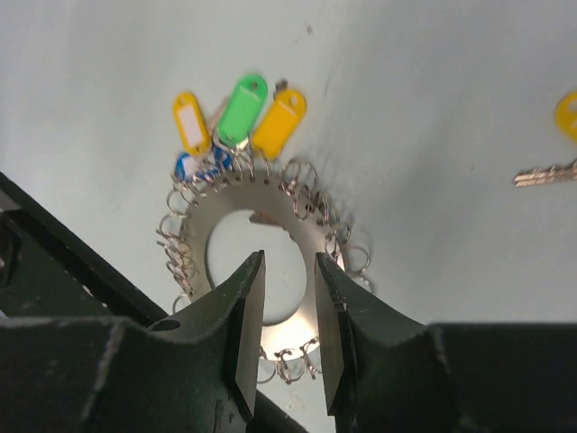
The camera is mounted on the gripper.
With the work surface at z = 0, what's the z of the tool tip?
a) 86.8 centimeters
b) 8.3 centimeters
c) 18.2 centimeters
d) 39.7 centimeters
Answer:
b)
